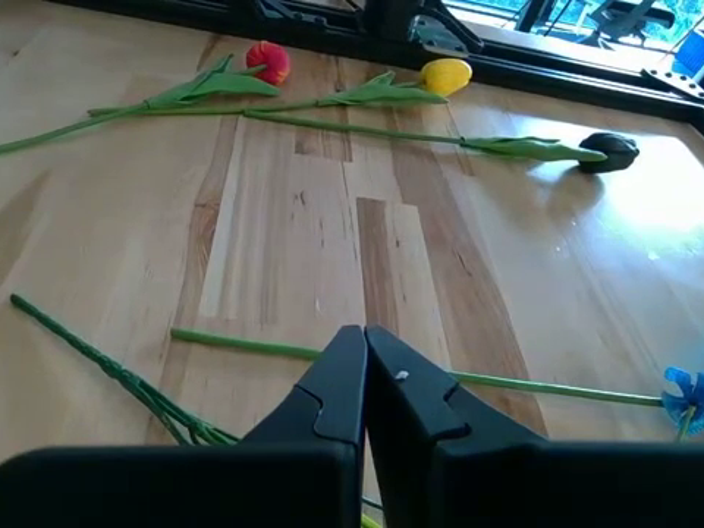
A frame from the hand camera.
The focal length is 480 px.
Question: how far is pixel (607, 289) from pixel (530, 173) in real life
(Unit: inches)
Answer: 4.9 in

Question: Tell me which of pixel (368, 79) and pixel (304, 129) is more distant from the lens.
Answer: Pixel (368, 79)

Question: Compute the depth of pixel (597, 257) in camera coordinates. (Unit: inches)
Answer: 13.7 in

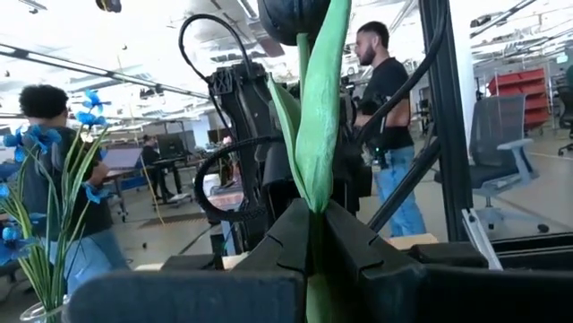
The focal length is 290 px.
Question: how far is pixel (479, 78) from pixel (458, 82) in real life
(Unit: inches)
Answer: 206.8 in

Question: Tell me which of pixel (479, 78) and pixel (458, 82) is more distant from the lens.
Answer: Pixel (479, 78)

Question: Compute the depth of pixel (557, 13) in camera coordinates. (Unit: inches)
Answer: 166.7 in

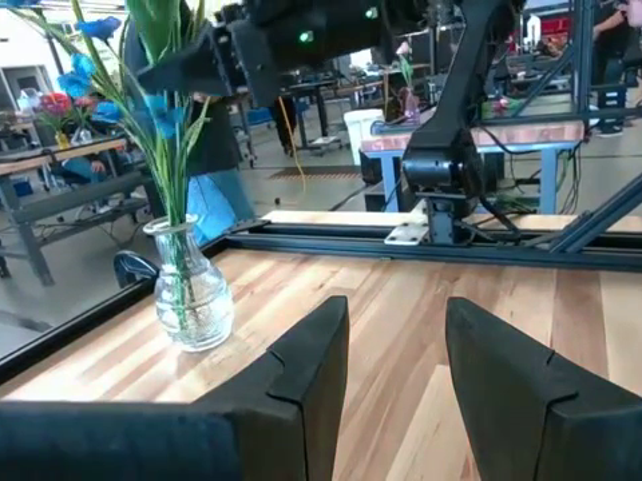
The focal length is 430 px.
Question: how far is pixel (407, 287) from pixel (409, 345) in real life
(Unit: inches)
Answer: 4.5 in

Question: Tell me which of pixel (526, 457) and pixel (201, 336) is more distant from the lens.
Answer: Pixel (201, 336)

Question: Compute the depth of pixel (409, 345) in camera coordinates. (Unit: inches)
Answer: 15.7 in

